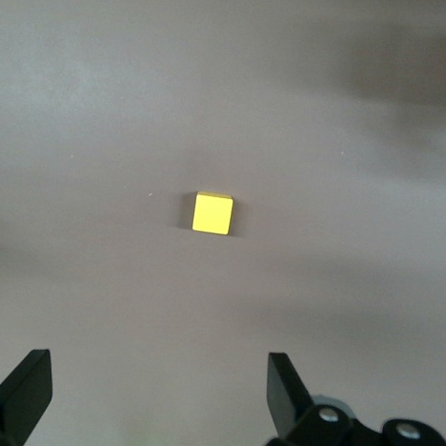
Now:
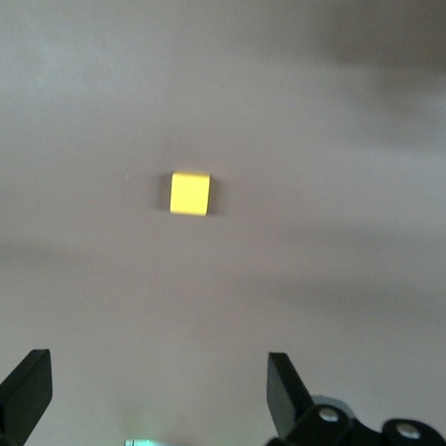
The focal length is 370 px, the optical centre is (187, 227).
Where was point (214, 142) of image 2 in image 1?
[238, 165]
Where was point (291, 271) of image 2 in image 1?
[305, 294]
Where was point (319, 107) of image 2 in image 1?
[340, 137]
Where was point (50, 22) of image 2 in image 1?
[88, 44]
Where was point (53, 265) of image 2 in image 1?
[71, 277]
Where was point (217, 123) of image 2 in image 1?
[242, 147]
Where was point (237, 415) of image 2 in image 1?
[245, 438]
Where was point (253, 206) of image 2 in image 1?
[271, 228]
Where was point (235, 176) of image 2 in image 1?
[256, 199]
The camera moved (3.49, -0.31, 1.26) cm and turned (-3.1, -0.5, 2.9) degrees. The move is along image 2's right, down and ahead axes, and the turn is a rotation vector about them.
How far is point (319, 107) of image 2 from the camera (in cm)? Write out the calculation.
In image 1: (340, 137)
Lens distortion: small
Corrected for the turn = (340, 137) rotated by (3.1, 0.5, -2.9) degrees = (341, 107)
Parallax in x = 341 - 319 = 22 px
Pixels from centre = 341 - 187 = 154 px
Depth = (focal length × move right - pixels from centre × move ahead) / parallax = (370 × 3.49 - 154 × 1.26) / 22 = (1291.3 - 194.04) / 22 = 1097.26 / 22 = 49.9 cm
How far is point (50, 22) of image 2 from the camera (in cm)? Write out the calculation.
In image 1: (88, 44)
Lens distortion: small
Corrected for the turn = (88, 44) rotated by (3.1, 0.5, -2.9) degrees = (79, 24)
Parallax in x = 79 - 50 = 29 px
Pixels from centre = 79 - 187 = -108 px
Depth = (focal length × move right - pixels from centre × move ahead) / parallax = (370 × 3.49 - (-108) × 1.26) / 29 = (1291.3 - (-136.08)) / 29 = 1427.38 / 29 = 49.2 cm
